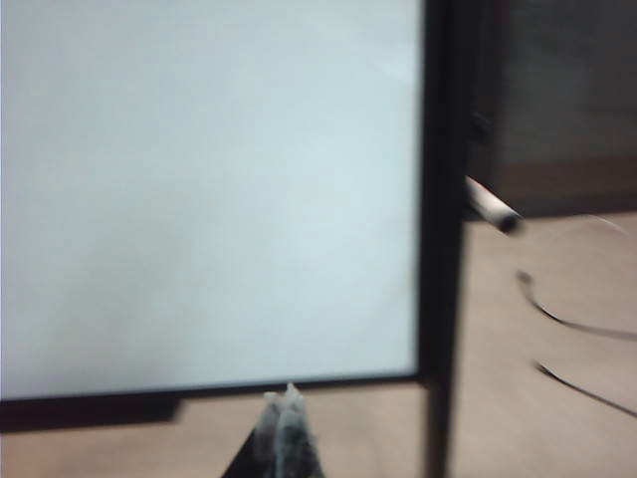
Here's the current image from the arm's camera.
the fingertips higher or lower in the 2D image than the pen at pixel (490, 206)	Lower
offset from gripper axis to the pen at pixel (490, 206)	Right by 0.116 meters and down by 0.059 meters
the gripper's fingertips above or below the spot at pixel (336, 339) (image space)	Below
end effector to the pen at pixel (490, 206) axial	0.210 meters
